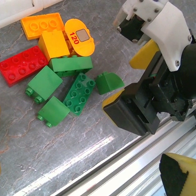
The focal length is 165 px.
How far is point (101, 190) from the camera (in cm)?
26.1
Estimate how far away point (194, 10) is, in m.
0.451
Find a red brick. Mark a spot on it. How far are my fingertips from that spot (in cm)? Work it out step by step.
Where the fingertips would meet: pixel (78, 161), depth ≈ 9.4 cm
Red brick: pixel (22, 64), depth ≈ 22.7 cm
Ahead = object depth − fingertip depth = 22.7 − 9.4 = 13.3 cm
Right of the fingertips ≈ -7.5 cm
Down from the fingertips ≈ -8.5 cm
Total distance = √(ahead² + right² + down²) = √(13.3² + (-7.5)² + (-8.5)²) = 17.5 cm
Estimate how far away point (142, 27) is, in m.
0.150
